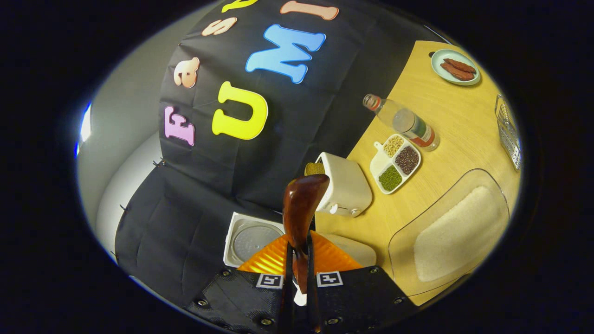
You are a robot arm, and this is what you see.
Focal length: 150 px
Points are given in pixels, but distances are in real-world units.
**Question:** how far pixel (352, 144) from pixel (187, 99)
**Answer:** 102.4 centimetres

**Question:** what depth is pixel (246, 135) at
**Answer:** 74.4 centimetres

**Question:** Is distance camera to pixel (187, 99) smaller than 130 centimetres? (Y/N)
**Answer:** Y

